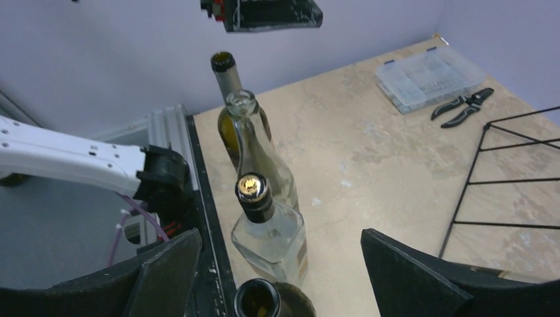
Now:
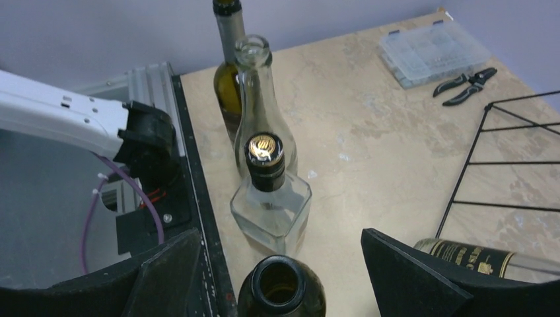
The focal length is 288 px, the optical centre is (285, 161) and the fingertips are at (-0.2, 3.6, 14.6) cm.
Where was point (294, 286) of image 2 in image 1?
[274, 305]
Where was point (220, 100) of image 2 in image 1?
[224, 139]
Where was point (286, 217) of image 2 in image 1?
[281, 245]
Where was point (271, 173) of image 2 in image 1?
[259, 207]
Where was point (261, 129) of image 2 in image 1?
[257, 166]
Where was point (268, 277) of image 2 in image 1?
[251, 298]
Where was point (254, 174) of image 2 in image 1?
[245, 208]
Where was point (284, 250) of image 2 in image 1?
[284, 276]
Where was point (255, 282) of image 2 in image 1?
[238, 303]
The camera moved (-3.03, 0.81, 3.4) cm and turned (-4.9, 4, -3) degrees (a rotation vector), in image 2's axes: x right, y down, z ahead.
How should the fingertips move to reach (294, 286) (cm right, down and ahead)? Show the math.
Same point in image 1: (274, 305)
Lens distortion: small
Corrected for the turn = (274, 305) rotated by (4.9, -4, 3) degrees = (248, 275)
Parallax in x = 248 - 294 = -46 px
Pixels from centre = 248 - 285 = -37 px
Depth = (focal length · move right - pixels from centre · move ahead) / parallax = (288 · (-3.03) - (-37) · 3.4) / (-46) = (-872.64 - (-125.8)) / (-46) = -746.84 / (-46) = 16.2 cm
Right of the camera = (x - centre x) · depth / focal length = (294 - 285) · 16.2 / 288 = 0.5 cm
Down from the camera = (y - centre y) · depth / focal length = (286 - 161) · 16.2 / 288 = 7.0 cm
From the fingertips = (right, down, depth) - fingertips = (0.5, 7.0, 16.2) - (-0.2, 3.6, 14.6) = (0.7, 3.4, 1.6) cm
Between the fingers? no
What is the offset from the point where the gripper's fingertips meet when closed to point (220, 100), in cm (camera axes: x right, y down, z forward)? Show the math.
Same point in image 1: (224, 139)
Lens distortion: small
Corrected for the turn = (224, 139) rotated by (4.9, -4, 3) degrees = (204, 110)
Parallax in x = 204 - 220 = -16 px
Pixels from centre = 204 - 285 = -81 px
Depth = (focal length · move right - pixels from centre · move ahead) / parallax = (288 · (-3.03) - (-81) · 3.4) / (-16) = (-872.64 - (-275.4)) / (-16) = -597.24 / (-16) = 37.3 cm
Right of the camera ≈ -8.4 cm
Down from the camera ≈ -8.1 cm
From the fingertips = (right, down, depth) - fingertips = (-8.4, -8.1, 37.3) - (-0.2, 3.6, 14.6) = (-8.2, -11.7, 22.7) cm
Between the fingers? no
